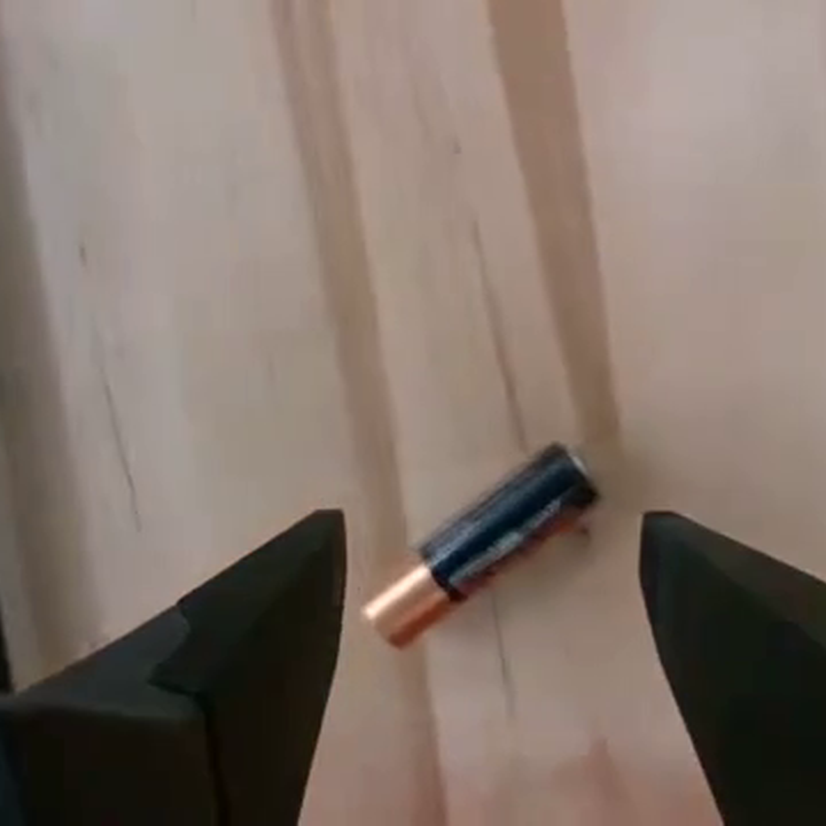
Sideways adjustment for the battery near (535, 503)? -> right by 0.3 in
1.5 in forward along the gripper axis — would that still leave it short of the battery? -> no
